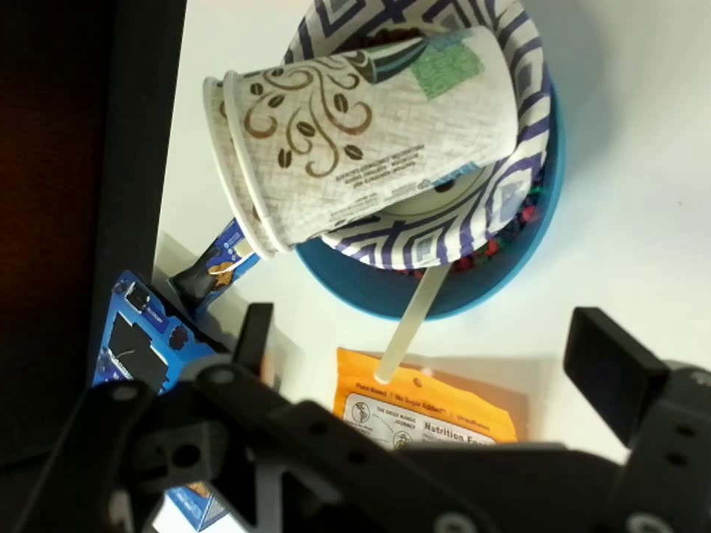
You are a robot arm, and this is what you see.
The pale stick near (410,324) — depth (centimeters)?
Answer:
29.7 cm
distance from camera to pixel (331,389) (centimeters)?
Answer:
43.5 cm
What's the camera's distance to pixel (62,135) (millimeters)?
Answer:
954 mm
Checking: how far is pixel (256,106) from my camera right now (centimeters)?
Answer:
22.3 cm
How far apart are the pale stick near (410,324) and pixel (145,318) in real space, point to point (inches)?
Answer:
12.0 in
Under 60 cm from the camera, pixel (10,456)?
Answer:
No
